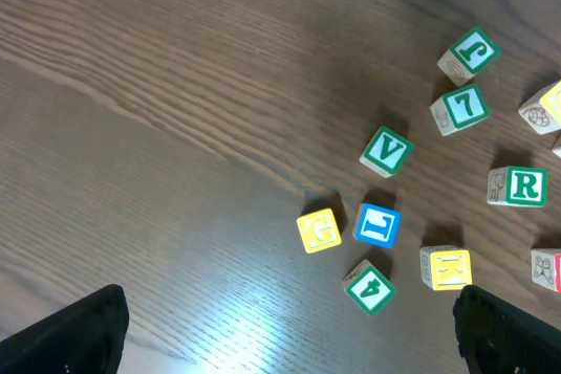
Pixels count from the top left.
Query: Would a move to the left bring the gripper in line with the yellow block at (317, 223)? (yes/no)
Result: no
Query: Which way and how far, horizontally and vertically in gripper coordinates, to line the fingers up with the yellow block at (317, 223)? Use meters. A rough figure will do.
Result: You'd move 0.02m right and 0.08m down.
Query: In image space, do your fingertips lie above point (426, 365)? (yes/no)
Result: Yes.
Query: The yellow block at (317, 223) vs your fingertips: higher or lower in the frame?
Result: In the frame, the yellow block at (317, 223) appears higher than the fingertips.
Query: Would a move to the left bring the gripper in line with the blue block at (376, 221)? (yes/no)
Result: no
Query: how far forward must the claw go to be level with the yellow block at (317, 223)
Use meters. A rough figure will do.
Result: 0.16m ahead.
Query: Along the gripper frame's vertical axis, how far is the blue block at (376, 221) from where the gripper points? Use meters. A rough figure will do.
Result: Shift 0.07m down.
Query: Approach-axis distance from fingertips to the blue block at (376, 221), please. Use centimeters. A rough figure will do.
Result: Roughly 16cm ahead of the tips.
